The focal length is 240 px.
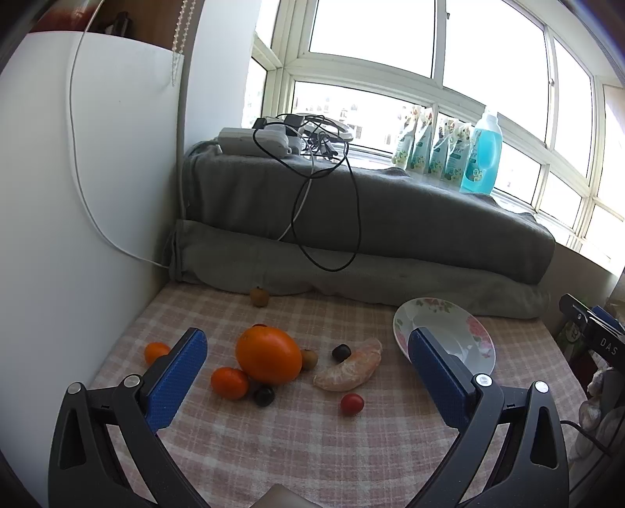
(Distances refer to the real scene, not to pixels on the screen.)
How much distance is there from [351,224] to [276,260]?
13.3 centimetres

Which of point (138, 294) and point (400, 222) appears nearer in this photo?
point (138, 294)

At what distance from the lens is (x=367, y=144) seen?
101.8cm

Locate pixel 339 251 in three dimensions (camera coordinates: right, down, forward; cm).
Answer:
(5.1, -1.3, 38.9)

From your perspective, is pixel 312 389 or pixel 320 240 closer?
pixel 312 389

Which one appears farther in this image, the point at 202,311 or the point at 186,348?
the point at 202,311

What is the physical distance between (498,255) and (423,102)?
0.88m

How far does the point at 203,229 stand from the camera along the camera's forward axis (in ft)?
1.24

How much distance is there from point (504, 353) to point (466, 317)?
115 millimetres

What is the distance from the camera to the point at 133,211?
0.27 metres

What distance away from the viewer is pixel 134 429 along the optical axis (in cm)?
4.0

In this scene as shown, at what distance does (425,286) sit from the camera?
37.4 centimetres

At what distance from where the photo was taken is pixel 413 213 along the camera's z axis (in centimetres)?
36.1

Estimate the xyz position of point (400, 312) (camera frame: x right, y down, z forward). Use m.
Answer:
(0.138, 0.079, 0.335)

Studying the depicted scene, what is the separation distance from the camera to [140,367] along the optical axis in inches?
8.69

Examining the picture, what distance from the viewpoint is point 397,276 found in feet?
1.21

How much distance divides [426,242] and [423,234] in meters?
0.02

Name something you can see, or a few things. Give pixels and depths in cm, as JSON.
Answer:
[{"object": "shiny red cherry tomato", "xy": [351, 403], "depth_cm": 21.8}, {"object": "pink-and-cream checked cloth", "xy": [296, 441], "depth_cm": 18.7}, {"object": "small smooth orange tangerine", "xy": [229, 382], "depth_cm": 20.8}, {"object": "grey rolled blanket", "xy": [260, 263], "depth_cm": 37.8}]
